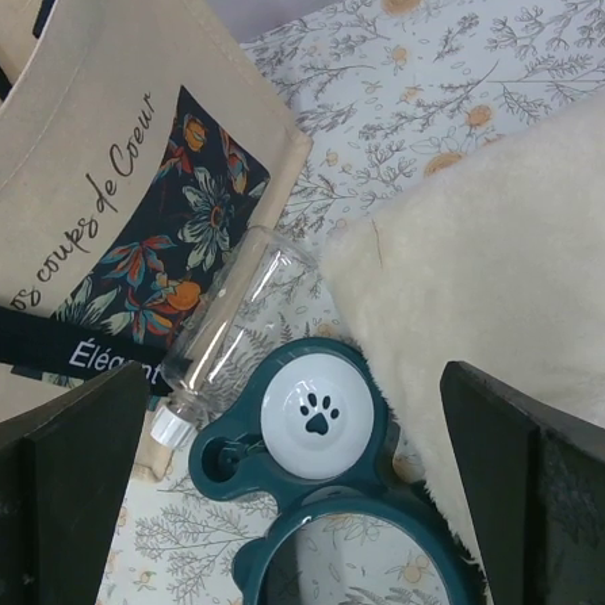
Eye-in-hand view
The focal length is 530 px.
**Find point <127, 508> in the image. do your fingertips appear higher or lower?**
higher

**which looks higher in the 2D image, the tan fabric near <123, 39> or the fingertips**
the tan fabric near <123, 39>

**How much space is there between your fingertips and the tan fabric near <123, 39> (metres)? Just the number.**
0.243

